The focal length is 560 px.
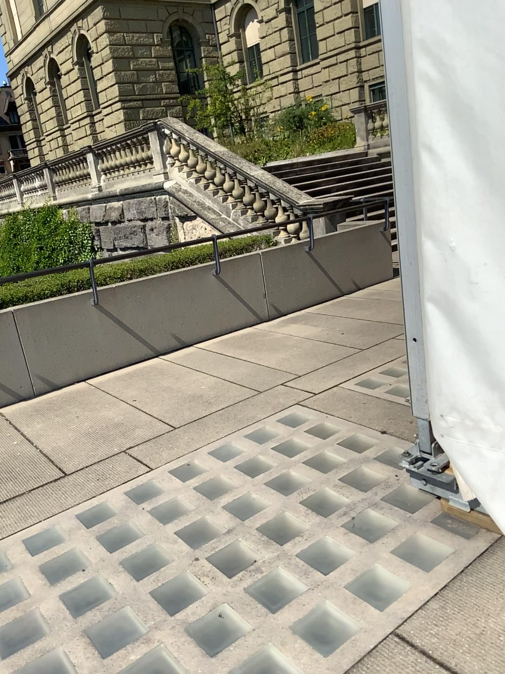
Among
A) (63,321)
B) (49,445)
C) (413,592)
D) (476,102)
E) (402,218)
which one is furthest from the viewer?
(63,321)

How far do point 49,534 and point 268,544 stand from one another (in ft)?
3.52

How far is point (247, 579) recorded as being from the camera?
7.19 ft

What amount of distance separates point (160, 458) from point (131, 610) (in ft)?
3.98

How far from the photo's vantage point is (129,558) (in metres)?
2.41

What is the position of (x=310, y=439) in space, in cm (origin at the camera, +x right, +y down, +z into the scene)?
(34, 64, 323)

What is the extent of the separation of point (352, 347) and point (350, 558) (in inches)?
107

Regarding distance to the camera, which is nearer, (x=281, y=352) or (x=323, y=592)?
(x=323, y=592)

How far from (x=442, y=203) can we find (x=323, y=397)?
2.02 m

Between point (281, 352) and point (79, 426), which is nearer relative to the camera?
point (79, 426)

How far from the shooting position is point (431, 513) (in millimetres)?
2438

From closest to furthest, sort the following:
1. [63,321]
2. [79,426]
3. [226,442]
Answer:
[226,442], [79,426], [63,321]

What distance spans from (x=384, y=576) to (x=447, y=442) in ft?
1.96

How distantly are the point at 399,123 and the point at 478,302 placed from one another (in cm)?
72

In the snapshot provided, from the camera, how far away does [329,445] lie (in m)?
3.14

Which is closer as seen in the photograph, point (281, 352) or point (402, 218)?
point (402, 218)

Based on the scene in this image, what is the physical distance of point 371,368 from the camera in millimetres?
4203

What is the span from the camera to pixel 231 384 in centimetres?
436

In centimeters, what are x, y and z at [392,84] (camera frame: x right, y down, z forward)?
(52, -91, 206)

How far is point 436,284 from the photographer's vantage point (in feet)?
7.12

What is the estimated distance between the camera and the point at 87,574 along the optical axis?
92.6 inches

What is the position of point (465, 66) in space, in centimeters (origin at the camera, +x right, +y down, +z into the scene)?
(71, -87, 184)

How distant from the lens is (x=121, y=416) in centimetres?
405
